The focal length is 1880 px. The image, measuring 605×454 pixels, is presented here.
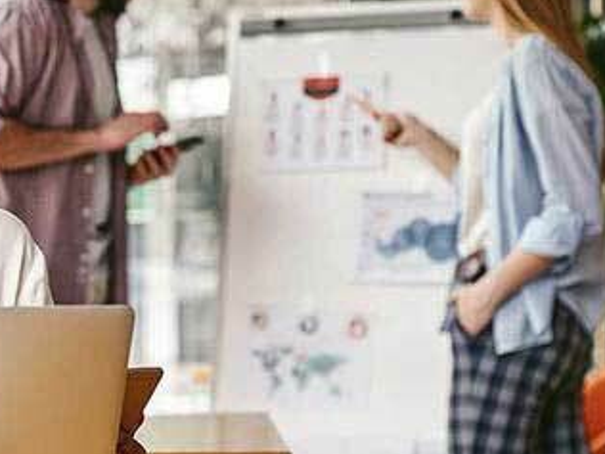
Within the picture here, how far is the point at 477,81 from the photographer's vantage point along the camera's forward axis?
18.5 feet

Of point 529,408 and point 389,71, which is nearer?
point 529,408

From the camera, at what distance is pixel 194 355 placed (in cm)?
653

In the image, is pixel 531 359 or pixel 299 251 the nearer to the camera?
pixel 531 359

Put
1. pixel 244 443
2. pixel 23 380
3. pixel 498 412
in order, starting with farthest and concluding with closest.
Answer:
pixel 498 412 > pixel 244 443 > pixel 23 380

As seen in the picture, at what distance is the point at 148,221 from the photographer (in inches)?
256

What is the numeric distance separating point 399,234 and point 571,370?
4.53 ft

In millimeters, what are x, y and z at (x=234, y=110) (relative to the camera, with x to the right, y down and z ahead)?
(-208, -358, 5789)

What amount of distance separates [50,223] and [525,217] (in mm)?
1141

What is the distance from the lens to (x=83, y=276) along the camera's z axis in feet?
15.1

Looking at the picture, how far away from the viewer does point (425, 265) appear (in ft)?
18.3

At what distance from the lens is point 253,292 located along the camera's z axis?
18.5ft

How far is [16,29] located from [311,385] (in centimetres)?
158

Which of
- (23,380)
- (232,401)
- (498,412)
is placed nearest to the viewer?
(23,380)

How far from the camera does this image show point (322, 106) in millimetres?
5712

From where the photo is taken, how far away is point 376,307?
5.57 meters

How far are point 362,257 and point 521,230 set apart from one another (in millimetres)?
1315

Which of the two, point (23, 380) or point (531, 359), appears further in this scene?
point (531, 359)

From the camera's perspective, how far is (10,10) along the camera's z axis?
4.53m

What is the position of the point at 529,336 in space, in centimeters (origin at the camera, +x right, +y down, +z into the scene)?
(49, 24, 421)

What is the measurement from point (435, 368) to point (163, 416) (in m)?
2.16

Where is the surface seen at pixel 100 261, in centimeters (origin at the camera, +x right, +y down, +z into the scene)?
(-50, 9, 467)

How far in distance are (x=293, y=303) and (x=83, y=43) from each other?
130 centimetres
